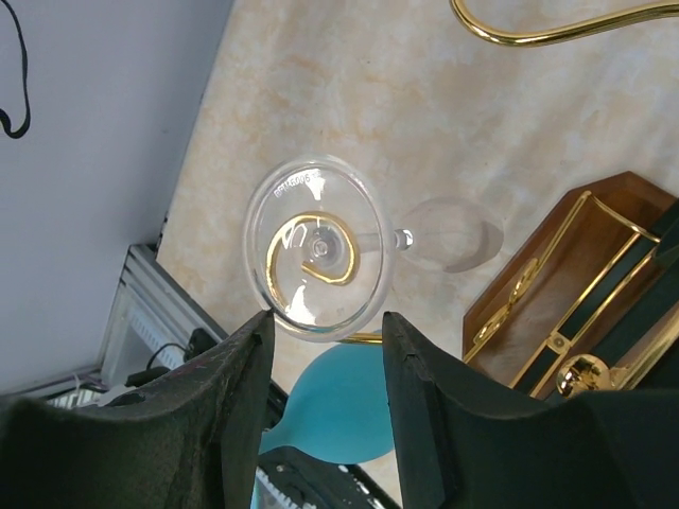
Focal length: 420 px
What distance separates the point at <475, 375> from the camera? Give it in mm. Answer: About 88 millimetres.
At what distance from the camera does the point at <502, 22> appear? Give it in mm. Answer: About 364 millimetres.
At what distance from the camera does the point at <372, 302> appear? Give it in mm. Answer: About 145 millimetres.
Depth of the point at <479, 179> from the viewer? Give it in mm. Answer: About 388 millimetres.
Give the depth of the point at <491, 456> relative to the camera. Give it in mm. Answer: About 51 millimetres.
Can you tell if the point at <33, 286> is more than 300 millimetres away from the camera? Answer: Yes.
